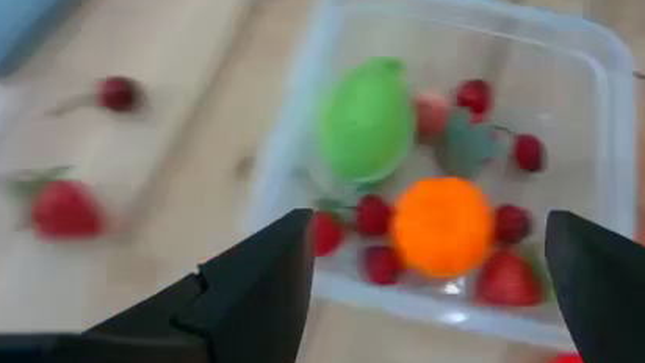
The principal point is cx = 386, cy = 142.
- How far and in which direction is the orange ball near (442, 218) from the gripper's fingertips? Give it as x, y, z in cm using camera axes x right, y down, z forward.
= (1.8, 1.8, 14.4)
